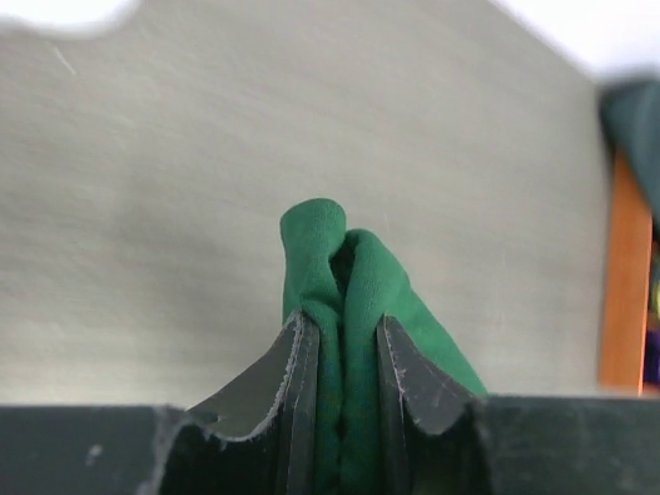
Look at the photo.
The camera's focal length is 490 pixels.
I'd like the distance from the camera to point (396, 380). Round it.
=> around 0.09 metres
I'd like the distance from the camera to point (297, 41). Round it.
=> around 0.36 metres
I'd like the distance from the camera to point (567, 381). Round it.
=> around 0.54 metres
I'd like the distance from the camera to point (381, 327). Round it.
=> around 0.13 metres
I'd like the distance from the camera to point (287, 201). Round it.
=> around 0.35 metres
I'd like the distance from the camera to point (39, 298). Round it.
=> around 0.26 metres
